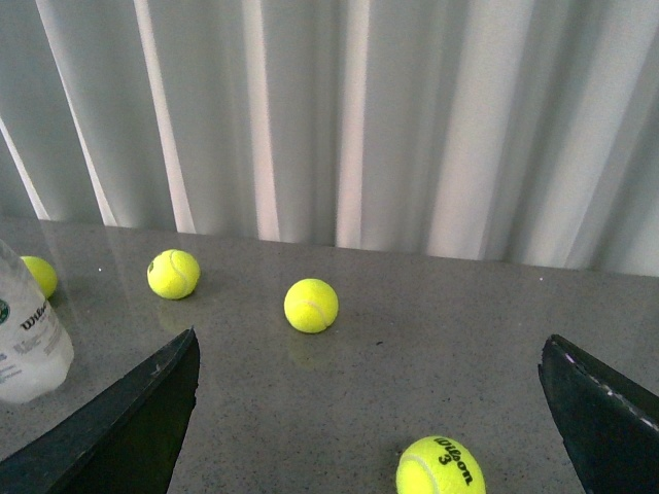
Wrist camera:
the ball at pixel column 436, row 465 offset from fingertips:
right: 2.7 inches, down: 8.4 inches, forward: 4.1 inches
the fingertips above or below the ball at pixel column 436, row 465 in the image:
above
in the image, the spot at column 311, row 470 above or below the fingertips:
below
